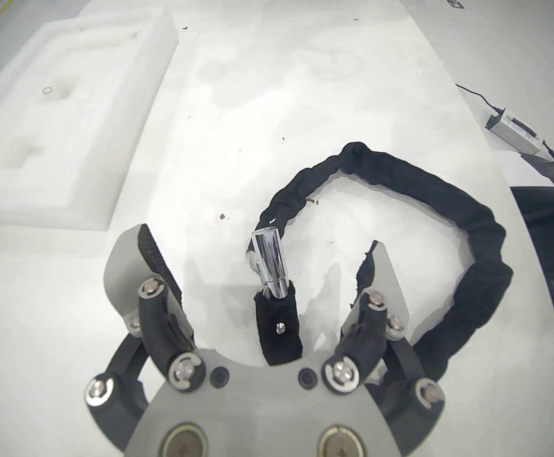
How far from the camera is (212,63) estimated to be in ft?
0.860

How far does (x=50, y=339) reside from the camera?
0.504ft

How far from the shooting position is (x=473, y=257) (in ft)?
0.552

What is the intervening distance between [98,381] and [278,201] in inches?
5.83

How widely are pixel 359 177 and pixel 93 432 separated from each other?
11.84 inches

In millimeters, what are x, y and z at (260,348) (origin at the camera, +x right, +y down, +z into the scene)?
(-3, 85, 151)

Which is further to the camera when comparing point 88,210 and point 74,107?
point 74,107

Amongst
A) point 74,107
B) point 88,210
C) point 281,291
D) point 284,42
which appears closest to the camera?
point 281,291

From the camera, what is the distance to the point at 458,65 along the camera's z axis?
3.873 feet

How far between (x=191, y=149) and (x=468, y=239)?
0.276 meters

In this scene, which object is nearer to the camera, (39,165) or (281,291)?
(281,291)

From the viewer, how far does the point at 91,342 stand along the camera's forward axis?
15.4 cm

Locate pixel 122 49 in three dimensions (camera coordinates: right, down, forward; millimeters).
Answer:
(-171, -219, 228)

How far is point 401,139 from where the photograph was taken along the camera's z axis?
21.3 cm

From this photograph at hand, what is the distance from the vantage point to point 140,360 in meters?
0.078

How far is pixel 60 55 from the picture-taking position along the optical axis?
0.779 ft

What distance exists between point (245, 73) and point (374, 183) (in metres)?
0.210

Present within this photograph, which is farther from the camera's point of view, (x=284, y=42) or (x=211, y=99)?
(x=284, y=42)

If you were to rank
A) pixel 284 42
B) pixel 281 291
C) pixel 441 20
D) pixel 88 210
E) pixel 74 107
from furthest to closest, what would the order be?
pixel 441 20
pixel 284 42
pixel 74 107
pixel 88 210
pixel 281 291

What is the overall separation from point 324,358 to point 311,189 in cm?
14.0

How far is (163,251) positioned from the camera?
177 mm

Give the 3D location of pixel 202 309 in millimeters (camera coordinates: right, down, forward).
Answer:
(-49, 60, 161)

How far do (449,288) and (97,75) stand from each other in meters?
0.405
